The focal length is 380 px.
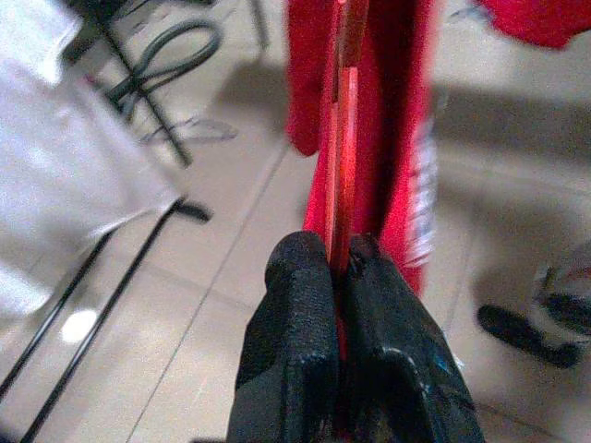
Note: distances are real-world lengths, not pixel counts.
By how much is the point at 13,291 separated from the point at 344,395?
77.9 cm

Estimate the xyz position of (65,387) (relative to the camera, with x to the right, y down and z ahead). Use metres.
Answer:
(-0.543, 0.387, 0.863)

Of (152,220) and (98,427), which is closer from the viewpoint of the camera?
(98,427)

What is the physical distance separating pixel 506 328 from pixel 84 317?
3.227ft

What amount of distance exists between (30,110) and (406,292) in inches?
31.46

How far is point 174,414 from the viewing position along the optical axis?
80.5cm

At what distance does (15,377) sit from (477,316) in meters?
1.082

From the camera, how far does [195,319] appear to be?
0.890 m

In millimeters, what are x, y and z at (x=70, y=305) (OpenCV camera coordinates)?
(-591, 221, 962)

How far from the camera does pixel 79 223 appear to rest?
930 mm

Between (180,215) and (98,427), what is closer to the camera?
(98,427)

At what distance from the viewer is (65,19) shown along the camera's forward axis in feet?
1.909

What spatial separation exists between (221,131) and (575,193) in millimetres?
971

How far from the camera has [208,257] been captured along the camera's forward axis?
959 mm

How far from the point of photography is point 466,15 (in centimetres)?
124.0

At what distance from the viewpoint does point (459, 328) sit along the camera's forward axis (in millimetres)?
797

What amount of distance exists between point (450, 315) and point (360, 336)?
838mm

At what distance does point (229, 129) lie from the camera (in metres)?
1.160

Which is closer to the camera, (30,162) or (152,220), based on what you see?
(30,162)

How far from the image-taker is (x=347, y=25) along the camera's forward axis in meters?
0.067

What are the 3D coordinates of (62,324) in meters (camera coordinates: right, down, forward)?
(-0.599, 0.263, 0.940)
